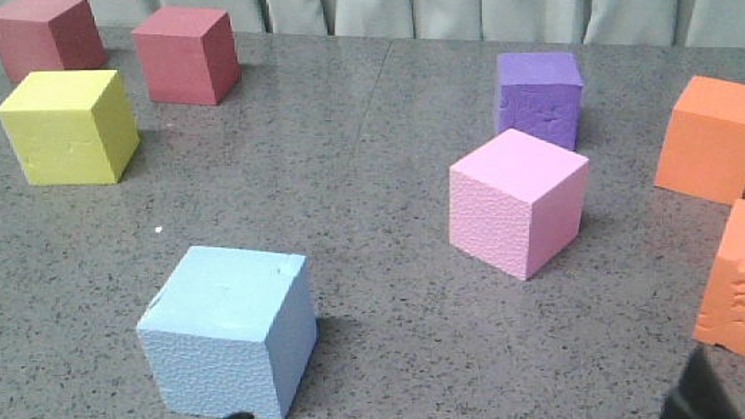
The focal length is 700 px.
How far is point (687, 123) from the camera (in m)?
0.473
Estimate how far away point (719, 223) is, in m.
0.478
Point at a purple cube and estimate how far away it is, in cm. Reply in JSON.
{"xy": [539, 85], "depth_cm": 51.0}
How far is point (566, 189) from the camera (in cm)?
42.1
